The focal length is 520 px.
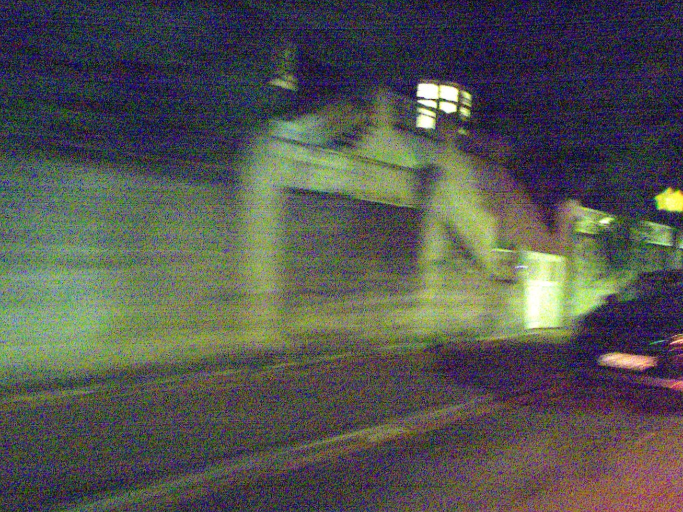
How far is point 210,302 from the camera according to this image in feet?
20.6

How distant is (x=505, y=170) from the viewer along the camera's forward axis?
1417 cm

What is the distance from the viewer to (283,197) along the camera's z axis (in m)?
7.11

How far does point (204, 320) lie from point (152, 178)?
171 cm

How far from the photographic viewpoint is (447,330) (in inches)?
372

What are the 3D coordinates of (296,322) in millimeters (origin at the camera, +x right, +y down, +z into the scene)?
(-628, 885, 7160)

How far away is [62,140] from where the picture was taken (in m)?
5.42

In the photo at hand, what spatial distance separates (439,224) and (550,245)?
5.17 metres

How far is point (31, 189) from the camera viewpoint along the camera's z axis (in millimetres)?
5031

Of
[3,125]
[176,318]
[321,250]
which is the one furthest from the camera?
[321,250]

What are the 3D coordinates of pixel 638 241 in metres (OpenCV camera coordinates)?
(8.43, -0.38, 15.02)

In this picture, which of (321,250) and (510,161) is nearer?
(321,250)

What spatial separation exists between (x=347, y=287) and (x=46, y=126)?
4.49 metres

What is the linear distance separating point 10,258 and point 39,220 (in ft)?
1.44

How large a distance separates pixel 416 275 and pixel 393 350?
139 cm

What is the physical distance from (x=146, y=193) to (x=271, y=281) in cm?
196

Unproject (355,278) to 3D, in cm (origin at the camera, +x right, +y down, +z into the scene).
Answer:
(20, 33, 796)

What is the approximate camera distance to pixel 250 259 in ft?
22.0

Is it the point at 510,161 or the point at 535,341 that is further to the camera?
the point at 510,161

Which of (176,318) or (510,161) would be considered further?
(510,161)

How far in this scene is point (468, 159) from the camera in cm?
1311

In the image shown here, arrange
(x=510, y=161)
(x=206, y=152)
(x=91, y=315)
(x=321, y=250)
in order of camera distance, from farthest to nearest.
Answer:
(x=510, y=161) → (x=321, y=250) → (x=206, y=152) → (x=91, y=315)

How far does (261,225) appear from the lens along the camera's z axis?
687 cm
